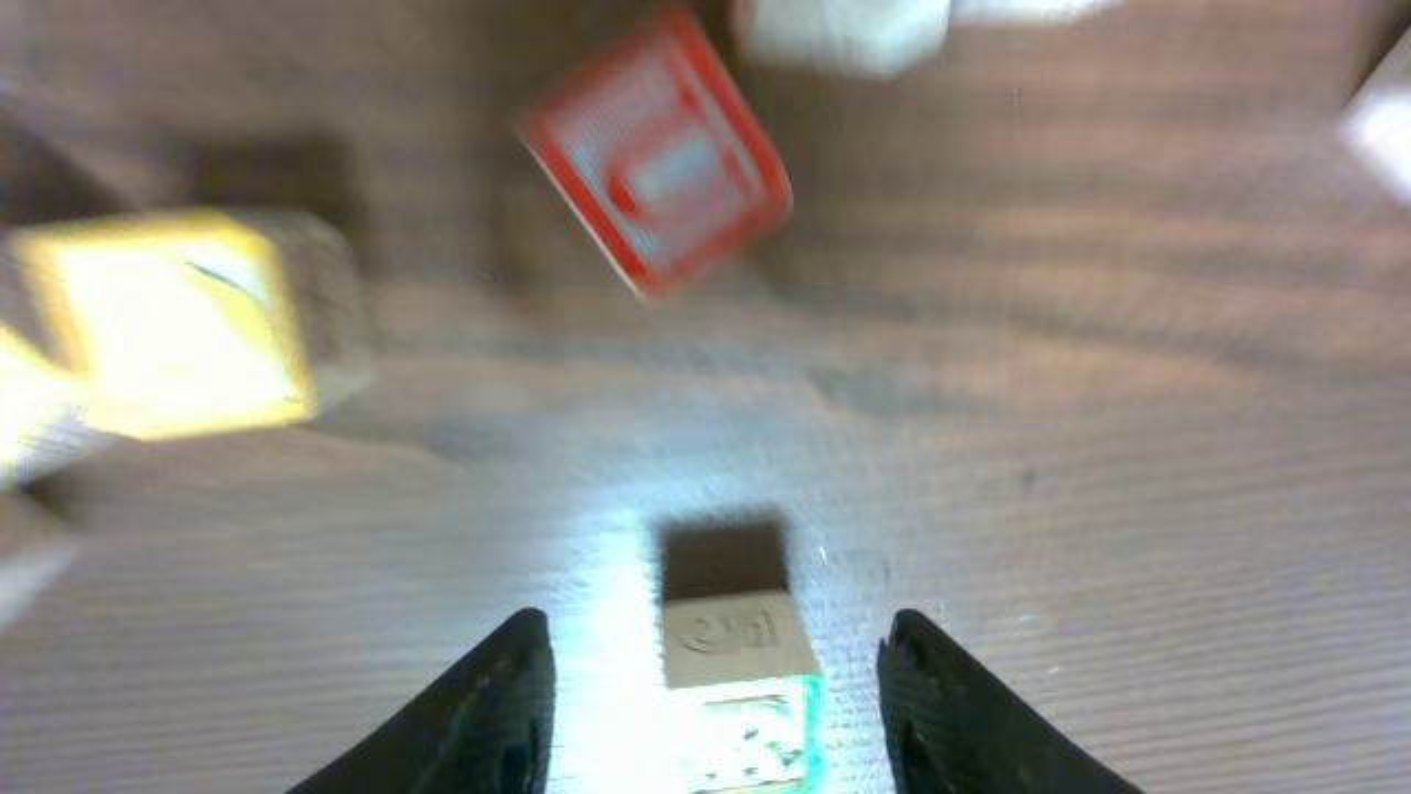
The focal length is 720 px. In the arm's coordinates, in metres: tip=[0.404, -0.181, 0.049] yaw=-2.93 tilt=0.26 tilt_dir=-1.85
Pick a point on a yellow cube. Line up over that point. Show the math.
Yellow cube: at (199, 298)
Spot straight below the gripper: (672, 493)
Error right in the picture ~ -0.071 m
Error up in the picture ~ 0.044 m
Picture right, in the arm's axes = (cos(yaw), sin(yaw)) = (cos(-2.93), sin(-2.93)) = (-0.978, -0.210)
Picture up, in the arm's axes = (-sin(yaw), cos(yaw)) = (0.210, -0.978)
Move = error right * picture right + error up * picture up = -0.071 * (-0.978, -0.210) + 0.044 * (0.210, -0.978) = (0.079, -0.028) m
Target = tip + move = (0.404, -0.181) + (0.079, -0.028) = (0.483, -0.209) m
Distance to move = sqrt(0.079**2 + (-0.028)**2) = 0.084 m
Lined up before the move (within 0.02 m)? 0.084 >= 0.02, so no
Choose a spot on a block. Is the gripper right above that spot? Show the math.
Block: at (741, 662)
Spot straight below the gripper: (672, 493)
Error right in the picture ~ 0.012 m
Error up in the picture ~ -0.026 m
Picture right, in the arm's axes = (cos(yaw), sin(yaw)) = (cos(-2.93), sin(-2.93)) = (-0.978, -0.210)
Picture up, in the arm's axes = (-sin(yaw), cos(yaw)) = (0.210, -0.978)
Move = error right * picture right + error up * picture up = 0.012 * (-0.978, -0.210) + (-0.026) * (0.210, -0.978) = (-0.017, 0.023) m
Target = tip + move = (0.404, -0.181) + (-0.017, 0.023) = (0.387, -0.158) m
Distance to move = sqrt((-0.017)**2 + 0.023**2) = 0.029 m
Lined up (within 0.02 m)? 0.029 >= 0.02, so no
